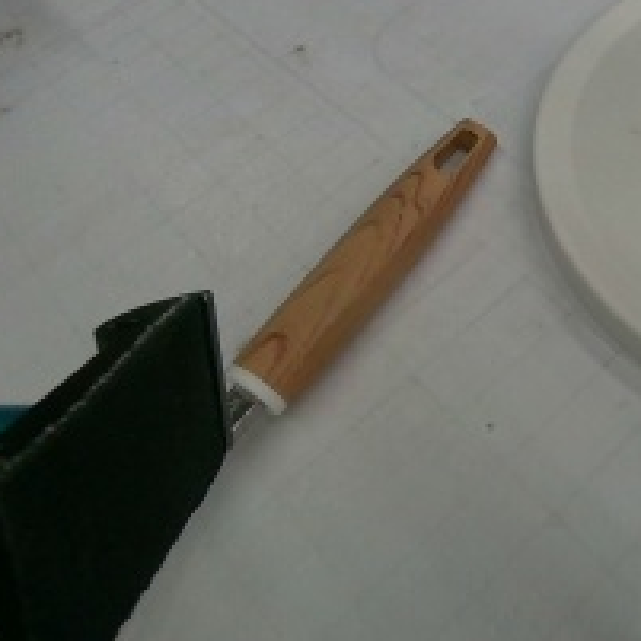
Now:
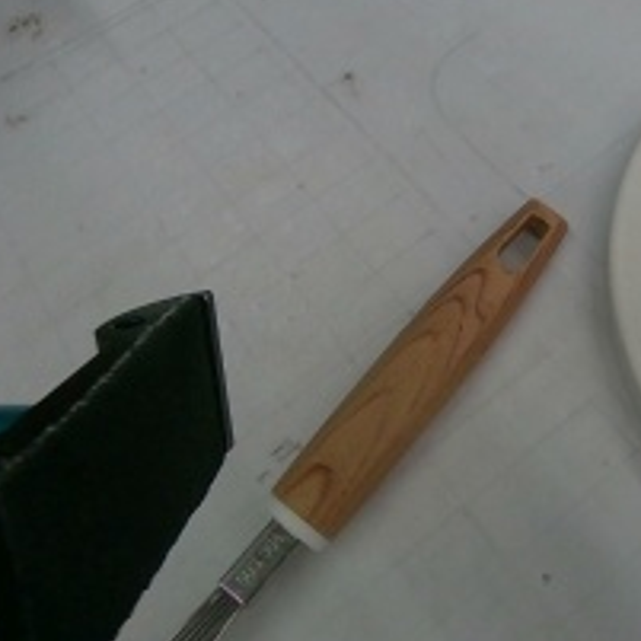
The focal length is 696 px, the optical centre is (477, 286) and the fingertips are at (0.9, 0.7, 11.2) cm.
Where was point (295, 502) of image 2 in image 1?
[255, 365]
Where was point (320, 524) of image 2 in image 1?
[278, 385]
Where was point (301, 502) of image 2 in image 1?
[260, 364]
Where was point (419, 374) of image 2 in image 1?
[364, 256]
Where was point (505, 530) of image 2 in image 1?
[451, 390]
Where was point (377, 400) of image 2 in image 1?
[327, 278]
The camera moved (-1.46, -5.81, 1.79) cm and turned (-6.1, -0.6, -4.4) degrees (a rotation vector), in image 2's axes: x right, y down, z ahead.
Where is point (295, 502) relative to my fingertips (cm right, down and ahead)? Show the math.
Same point in image 1: (255, 365)
Lens distortion: small
With the camera's turn undone = (255, 365) rotated by (6.1, 0.6, 4.4) degrees = (262, 274)
Shift in y = 274 - 502 = -228 px
Pixels from centre = 274 - 286 = -12 px
Depth = (focal length * move down - pixels from centre * move ahead) / shift = (696 * (-5.81) - (-12) * 1.79) / (-228) = (-4043.76 - (-21.48)) / (-228) = -4022.28 / (-228) = 17.6 cm
Right of the camera = (x - centre x) * depth / focal length = (295 - 477) * 17.6 / 696 = -4.6 cm
Down from the camera = (y - centre y) * depth / focal length = (502 - 286) * 17.6 / 696 = 5.5 cm
From the fingertips = (right, down, depth) - fingertips = (-4.6, 5.5, 17.6) - (0.9, 0.7, 11.2) = (-5.5, 4.8, 6.4) cm
Between the fingers? no
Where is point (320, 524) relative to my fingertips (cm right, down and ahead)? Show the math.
Same point in image 1: (278, 385)
Lens distortion: small
With the camera's turn undone = (278, 385) rotated by (6.1, 0.6, 4.4) degrees = (283, 295)
Shift in y = 295 - 524 = -229 px
Pixels from centre = 295 - 286 = 9 px
Depth = (focal length * move down - pixels from centre * move ahead) / shift = (696 * (-5.81) - 9 * 1.79) / (-229) = (-4043.76 - 16.11) / (-229) = -4059.87 / (-229) = 17.7 cm
Right of the camera = (x - centre x) * depth / focal length = (320 - 477) * 17.7 / 696 = -4.0 cm
Down from the camera = (y - centre y) * depth / focal length = (524 - 286) * 17.7 / 696 = 6.1 cm
From the fingertips = (right, down, depth) - fingertips = (-4.0, 6.1, 17.7) - (0.9, 0.7, 11.2) = (-4.9, 5.4, 6.5) cm
Between the fingers? no
